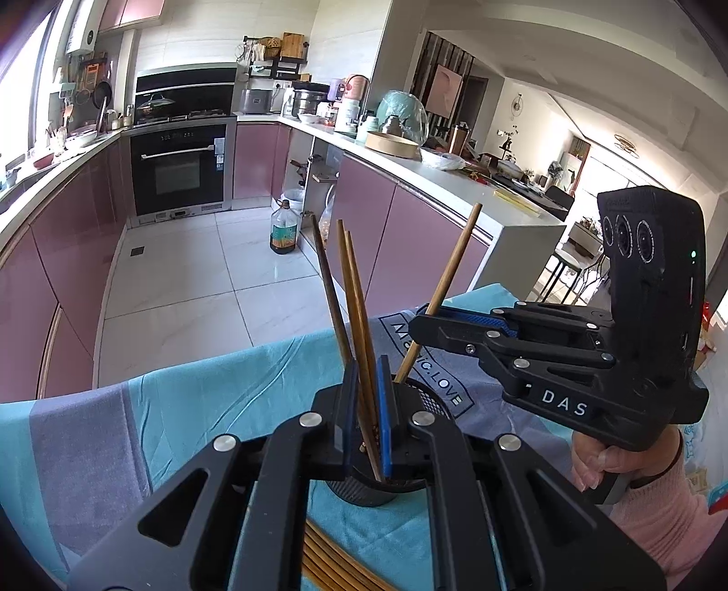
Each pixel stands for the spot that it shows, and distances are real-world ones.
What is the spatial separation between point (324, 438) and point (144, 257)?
1.941 metres

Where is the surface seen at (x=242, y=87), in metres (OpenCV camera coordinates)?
(-1.054, -1.740, 1.717)

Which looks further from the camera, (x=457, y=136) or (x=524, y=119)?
(x=524, y=119)

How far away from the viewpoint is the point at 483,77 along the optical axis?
9.525 ft

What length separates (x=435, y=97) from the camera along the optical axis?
2.748 meters

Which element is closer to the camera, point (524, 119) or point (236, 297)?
point (236, 297)

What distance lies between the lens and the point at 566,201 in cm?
234.8

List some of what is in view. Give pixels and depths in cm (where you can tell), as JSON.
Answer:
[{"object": "dark brown wooden chopstick", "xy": [328, 291]}, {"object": "counter", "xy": [191, 409], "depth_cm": 22.4}, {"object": "black wire-mesh cup", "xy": [427, 398]}]

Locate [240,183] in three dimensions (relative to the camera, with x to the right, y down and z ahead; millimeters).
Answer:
(-997, -859, 1925)

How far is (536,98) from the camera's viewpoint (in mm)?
3369

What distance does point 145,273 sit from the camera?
49.98 inches

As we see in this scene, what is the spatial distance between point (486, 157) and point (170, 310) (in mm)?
2872

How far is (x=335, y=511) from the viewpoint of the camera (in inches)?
7.57

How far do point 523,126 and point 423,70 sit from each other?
7.976ft

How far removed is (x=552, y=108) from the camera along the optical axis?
3.533 metres

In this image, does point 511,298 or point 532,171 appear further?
point 532,171

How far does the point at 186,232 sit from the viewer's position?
1.662 m

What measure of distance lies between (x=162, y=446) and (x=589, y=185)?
21.287 feet
